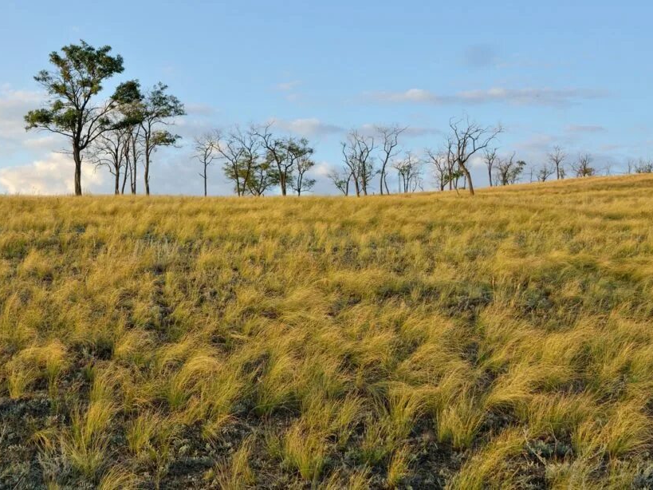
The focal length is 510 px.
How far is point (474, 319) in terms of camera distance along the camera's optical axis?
689cm

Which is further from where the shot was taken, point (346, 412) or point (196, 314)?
point (196, 314)

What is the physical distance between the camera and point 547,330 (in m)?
6.51

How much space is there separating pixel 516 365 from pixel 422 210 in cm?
1221

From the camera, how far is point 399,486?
3700 millimetres

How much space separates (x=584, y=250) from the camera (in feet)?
34.9

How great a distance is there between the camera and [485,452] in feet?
13.0

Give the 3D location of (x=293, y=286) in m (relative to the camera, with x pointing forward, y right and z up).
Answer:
(7.71, -0.51, -0.63)

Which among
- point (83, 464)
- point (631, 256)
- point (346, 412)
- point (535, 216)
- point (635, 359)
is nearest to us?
point (83, 464)

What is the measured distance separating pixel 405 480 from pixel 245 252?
6.42 metres

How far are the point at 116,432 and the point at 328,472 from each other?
1771mm

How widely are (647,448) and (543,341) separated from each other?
1842 mm

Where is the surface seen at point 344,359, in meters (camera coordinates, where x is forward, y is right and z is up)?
(5.49, 0.20, -1.23)

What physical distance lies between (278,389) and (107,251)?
19.8ft

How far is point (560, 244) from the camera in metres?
11.2

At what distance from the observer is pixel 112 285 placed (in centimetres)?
735

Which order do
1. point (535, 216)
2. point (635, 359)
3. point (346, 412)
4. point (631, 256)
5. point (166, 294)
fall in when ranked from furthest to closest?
point (535, 216), point (631, 256), point (166, 294), point (635, 359), point (346, 412)

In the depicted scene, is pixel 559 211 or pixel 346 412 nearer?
pixel 346 412

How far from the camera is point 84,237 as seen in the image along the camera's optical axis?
33.9 ft

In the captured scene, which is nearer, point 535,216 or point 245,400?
point 245,400

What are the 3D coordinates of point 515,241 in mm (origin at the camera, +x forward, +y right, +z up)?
(11951, 4430, 83)

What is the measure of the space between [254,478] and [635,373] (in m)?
4.12

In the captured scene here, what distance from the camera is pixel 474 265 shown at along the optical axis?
9.34m
